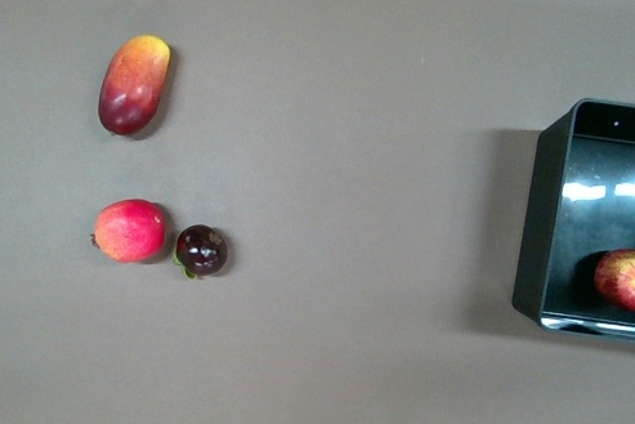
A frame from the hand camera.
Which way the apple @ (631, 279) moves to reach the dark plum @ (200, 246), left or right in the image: left.
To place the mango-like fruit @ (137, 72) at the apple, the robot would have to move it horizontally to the right in the image.
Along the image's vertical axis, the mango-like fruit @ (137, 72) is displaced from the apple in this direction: up.
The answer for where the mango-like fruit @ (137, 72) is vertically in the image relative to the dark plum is up.
